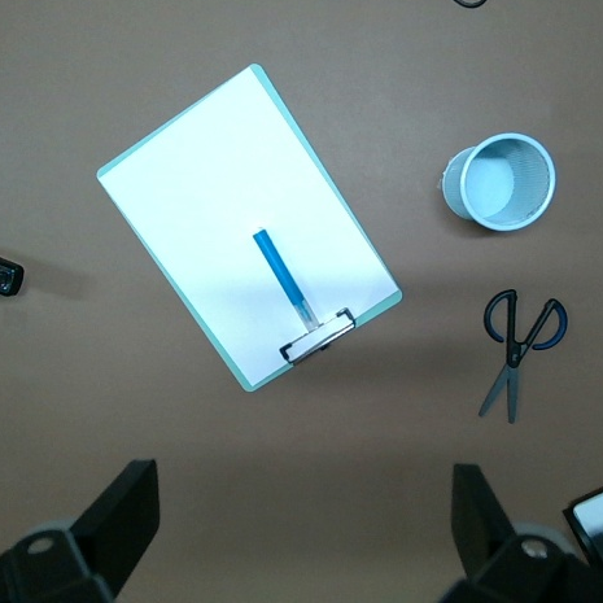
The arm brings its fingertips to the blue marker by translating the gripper 0.043 meters to the left, 0.016 meters up and 0.412 meters forward.
